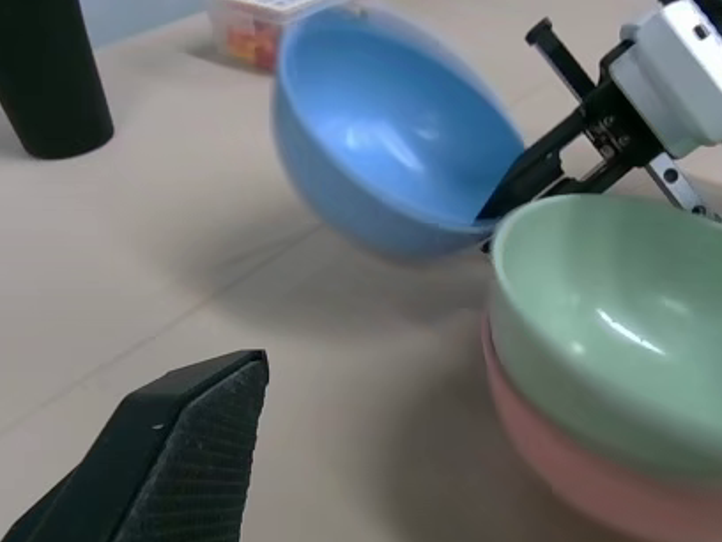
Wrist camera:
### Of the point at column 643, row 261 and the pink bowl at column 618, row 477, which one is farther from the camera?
The point at column 643, row 261 is more distant.

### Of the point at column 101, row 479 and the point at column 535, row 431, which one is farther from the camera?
The point at column 535, row 431 is more distant.

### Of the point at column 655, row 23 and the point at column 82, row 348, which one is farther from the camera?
The point at column 82, row 348 is more distant.

